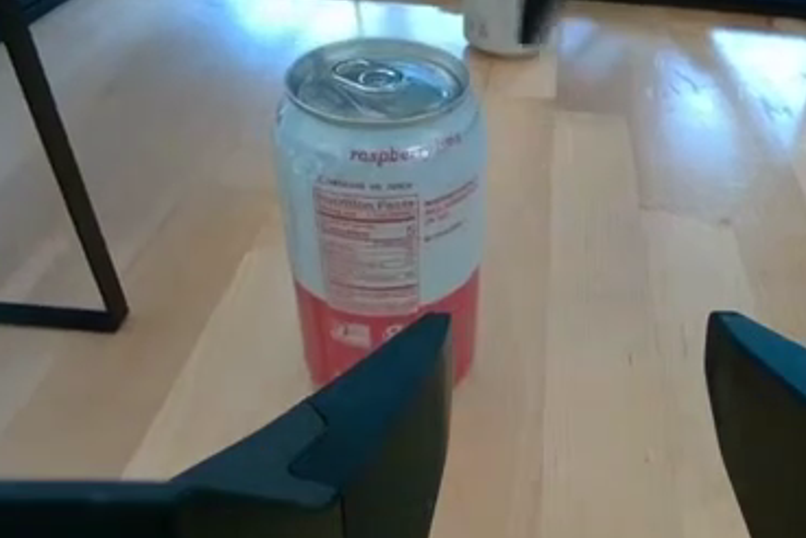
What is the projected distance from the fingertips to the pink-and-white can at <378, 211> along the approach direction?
Approx. 8.9cm.
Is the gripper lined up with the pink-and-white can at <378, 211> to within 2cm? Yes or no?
No
